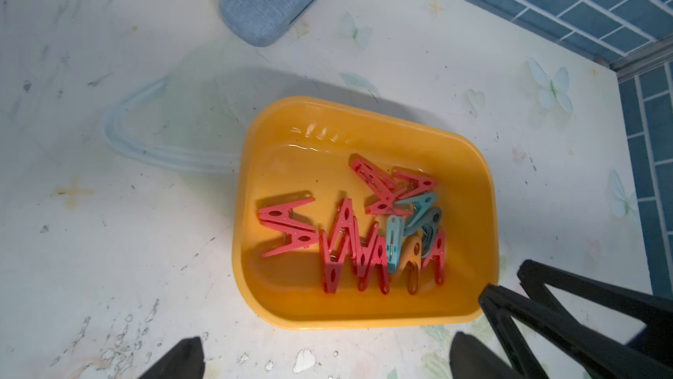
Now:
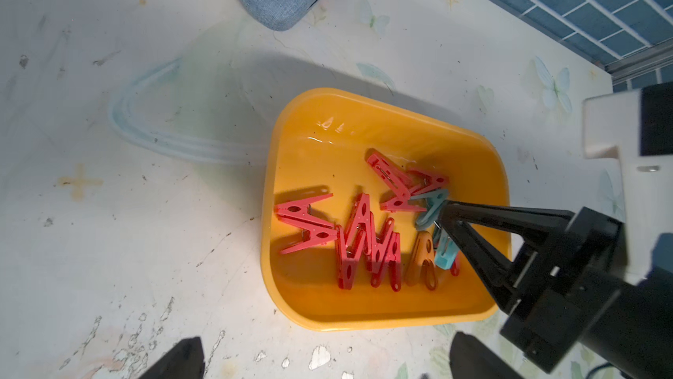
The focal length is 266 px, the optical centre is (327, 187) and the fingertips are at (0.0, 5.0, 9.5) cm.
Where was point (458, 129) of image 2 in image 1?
[440, 132]
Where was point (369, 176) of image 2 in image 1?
[353, 181]
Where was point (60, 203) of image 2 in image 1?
[56, 212]
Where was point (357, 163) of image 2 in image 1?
[341, 168]
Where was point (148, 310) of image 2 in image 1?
[134, 312]
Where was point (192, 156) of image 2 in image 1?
[178, 166]
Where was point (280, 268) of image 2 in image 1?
[262, 271]
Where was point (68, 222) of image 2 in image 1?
[62, 229]
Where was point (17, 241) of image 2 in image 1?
[15, 246]
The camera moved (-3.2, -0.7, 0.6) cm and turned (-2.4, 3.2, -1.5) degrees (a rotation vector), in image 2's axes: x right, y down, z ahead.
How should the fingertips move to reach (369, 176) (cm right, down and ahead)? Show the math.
Match in image 1: (353, 181)
Lens distortion: small
Without the rotation = (353, 181) rotated by (2.4, -3.2, 1.5) degrees = (338, 170)
Disparity in x = 338 - 369 = -31 px
Pixels from centre = 338 - 327 = 11 px
Depth = (focal length × move right - pixels from centre × move ahead) / disparity = (266 × (-3.2) - 11 × 0.6) / (-31) = (-851.2 - 6.6) / (-31) = -857.8 / (-31) = 27.7 cm
Right of the camera = (x - centre x) × depth / focal length = (369 - 327) × 27.7 / 266 = 4.4 cm
Down from the camera = (y - centre y) × depth / focal length = (176 - 187) × 27.7 / 266 = -1.1 cm
From the fingertips = (right, down, depth) - fingertips = (4.4, -1.1, 27.7) - (0.0, 5.0, 9.5) = (4.4, -6.1, 18.2) cm
Would the fingertips close on that exact spot? no
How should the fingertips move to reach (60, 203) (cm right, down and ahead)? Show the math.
Match in image 1: (56, 212)
Lens distortion: small
Without the rotation = (56, 212) rotated by (2.4, -3.2, 1.5) degrees = (24, 194)
Disparity in x = 24 - 60 = -36 px
Pixels from centre = 24 - 327 = -303 px
Depth = (focal length × move right - pixels from centre × move ahead) / disparity = (266 × (-3.2) - (-303) × 0.6) / (-36) = (-851.2 - (-181.8)) / (-36) = -669.4 / (-36) = 18.6 cm
Right of the camera = (x - centre x) × depth / focal length = (60 - 327) × 18.6 / 266 = -18.7 cm
Down from the camera = (y - centre y) × depth / focal length = (203 - 187) × 18.6 / 266 = 1.1 cm
From the fingertips = (right, down, depth) - fingertips = (-18.7, 1.1, 18.6) - (0.0, 5.0, 9.5) = (-18.7, -3.9, 9.1) cm
Would the fingertips close on that exact spot? no
